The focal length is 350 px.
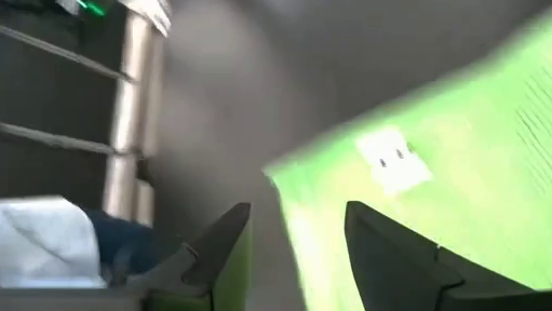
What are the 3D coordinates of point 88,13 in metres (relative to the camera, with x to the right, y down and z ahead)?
(-0.296, -0.224, 0.538)

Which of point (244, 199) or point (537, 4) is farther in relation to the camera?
point (244, 199)

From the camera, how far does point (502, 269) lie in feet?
0.457

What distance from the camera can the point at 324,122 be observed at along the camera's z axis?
0.703 ft

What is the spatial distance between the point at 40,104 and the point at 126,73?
2.037 feet

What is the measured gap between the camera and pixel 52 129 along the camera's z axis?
206.1 centimetres

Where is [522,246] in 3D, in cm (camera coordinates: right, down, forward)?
(9.5, 3.5, 13.7)

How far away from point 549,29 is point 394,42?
2.66 inches

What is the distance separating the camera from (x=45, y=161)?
200.6 centimetres

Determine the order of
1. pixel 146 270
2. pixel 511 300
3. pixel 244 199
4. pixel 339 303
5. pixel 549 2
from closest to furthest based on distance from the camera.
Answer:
pixel 511 300 → pixel 549 2 → pixel 339 303 → pixel 244 199 → pixel 146 270

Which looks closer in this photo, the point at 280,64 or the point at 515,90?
the point at 515,90

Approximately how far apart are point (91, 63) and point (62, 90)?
0.284 meters

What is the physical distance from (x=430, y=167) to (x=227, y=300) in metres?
0.129

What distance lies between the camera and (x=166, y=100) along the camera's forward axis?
34.6 cm

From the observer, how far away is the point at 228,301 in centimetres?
7.3

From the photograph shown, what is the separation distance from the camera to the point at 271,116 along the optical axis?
9.69 inches

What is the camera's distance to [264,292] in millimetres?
219

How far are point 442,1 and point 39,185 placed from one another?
90.81 inches

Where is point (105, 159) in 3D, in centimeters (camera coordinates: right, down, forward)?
(-112.5, 2.5, 226.1)

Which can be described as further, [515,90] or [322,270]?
[322,270]

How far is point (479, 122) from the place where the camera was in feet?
0.515

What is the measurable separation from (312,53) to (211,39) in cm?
12.3

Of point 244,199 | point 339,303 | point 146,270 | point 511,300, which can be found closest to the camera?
point 511,300
